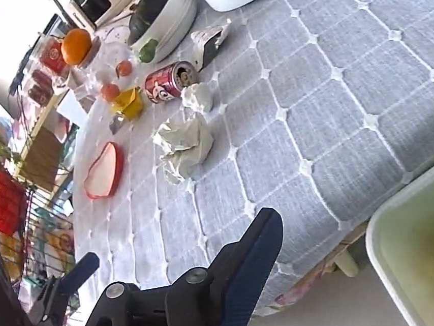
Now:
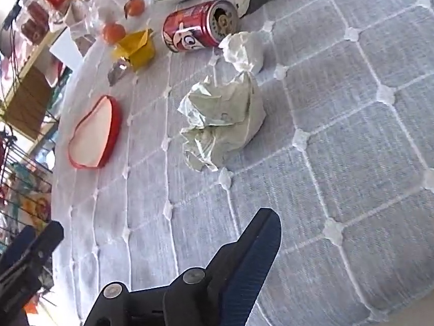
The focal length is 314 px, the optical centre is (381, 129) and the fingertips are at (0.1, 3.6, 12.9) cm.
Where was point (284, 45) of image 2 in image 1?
[225, 89]
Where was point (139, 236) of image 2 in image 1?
[140, 237]
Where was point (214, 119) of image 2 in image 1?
[176, 145]
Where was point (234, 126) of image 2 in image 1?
[192, 149]
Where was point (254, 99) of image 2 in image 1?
[203, 129]
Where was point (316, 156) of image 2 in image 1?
[241, 162]
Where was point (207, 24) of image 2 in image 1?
[172, 81]
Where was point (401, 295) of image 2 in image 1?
[295, 251]
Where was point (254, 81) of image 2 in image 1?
[202, 117]
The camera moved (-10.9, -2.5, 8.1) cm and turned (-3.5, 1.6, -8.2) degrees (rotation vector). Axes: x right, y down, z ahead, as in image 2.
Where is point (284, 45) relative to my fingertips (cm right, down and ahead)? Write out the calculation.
Match in image 1: (225, 89)
Lens distortion: too large to triangulate
Depth by eye ≈ 27.6 cm
Right of the camera ≈ -9.1 cm
Down from the camera ≈ -7.9 cm
Offset = (right, down, depth) − fingertips = (-9.1, -7.9, 27.6) − (0.1, 3.6, 12.9) = (-9.2, -11.5, 14.7) cm
Between the fingers? no
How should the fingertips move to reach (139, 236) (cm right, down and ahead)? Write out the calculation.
Match in image 1: (140, 237)
Lens distortion: significant, but it mostly cancels in the depth
Corrected for the turn = (140, 237) rotated by (3.5, -1.6, 8.2) degrees = (118, 182)
Shift in y = 182 − 236 = -54 px
Pixels from centre = 182 − 129 = 53 px
Depth = (focal length × move down − pixels from centre × move ahead) ÷ shift = (314 × (-2.5) − 53 × 8.1) ÷ (-54) = (-785 − 429.3) ÷ (-54) = -1214.3 ÷ (-54) = 22.5 cm
Right of the camera ≈ -23.6 cm
Down from the camera ≈ 10.3 cm
Offset = (right, down, depth) − fingertips = (-23.6, 10.3, 22.5) − (0.1, 3.6, 12.9) = (-23.7, 6.7, 9.6) cm
Between the fingers? no
